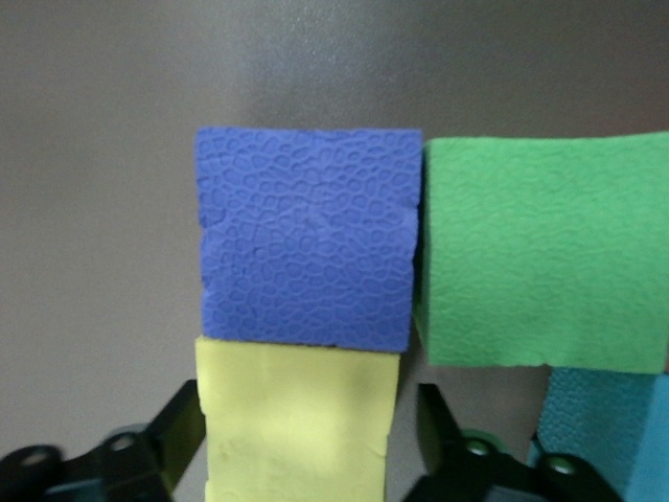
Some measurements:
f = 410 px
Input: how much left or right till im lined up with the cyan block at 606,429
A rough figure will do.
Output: Around 9 centimetres to the right.
